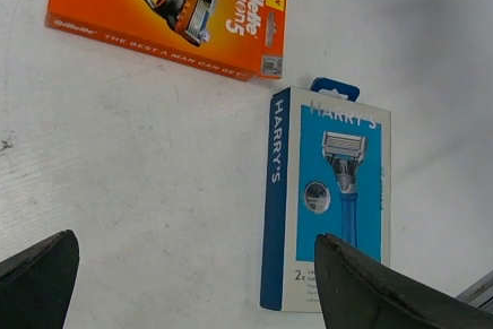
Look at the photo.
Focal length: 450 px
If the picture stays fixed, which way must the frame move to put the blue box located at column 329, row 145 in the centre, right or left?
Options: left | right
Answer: right
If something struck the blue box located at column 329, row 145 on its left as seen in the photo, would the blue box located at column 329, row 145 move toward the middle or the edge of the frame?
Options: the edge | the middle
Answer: the edge
